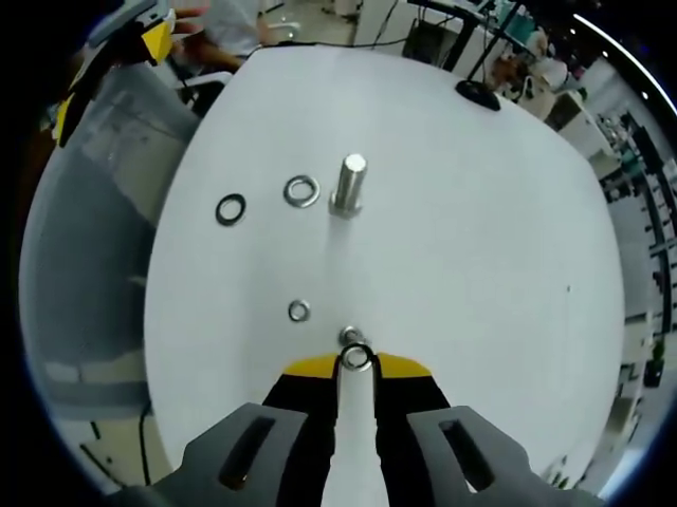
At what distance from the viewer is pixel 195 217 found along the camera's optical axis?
189 millimetres

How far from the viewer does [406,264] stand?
202mm

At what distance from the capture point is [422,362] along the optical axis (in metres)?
0.181

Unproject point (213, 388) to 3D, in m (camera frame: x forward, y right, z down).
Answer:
(0.153, -0.122, 0.119)

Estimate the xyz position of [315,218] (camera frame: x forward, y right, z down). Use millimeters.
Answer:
(203, -28, -36)

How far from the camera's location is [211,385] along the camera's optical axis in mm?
153

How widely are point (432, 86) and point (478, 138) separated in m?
0.136

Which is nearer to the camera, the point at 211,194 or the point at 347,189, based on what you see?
the point at 347,189

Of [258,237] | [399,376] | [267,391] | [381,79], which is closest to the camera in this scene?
[399,376]

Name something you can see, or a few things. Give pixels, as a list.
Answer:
- small washer (358,358)

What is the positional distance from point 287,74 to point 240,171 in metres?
0.207

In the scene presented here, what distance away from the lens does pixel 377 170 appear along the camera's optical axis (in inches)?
8.82

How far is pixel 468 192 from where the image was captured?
234mm

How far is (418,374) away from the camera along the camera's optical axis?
0.080m

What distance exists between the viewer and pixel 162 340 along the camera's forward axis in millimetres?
155

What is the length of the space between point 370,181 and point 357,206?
0.043m

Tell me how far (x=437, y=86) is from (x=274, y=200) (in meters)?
0.361
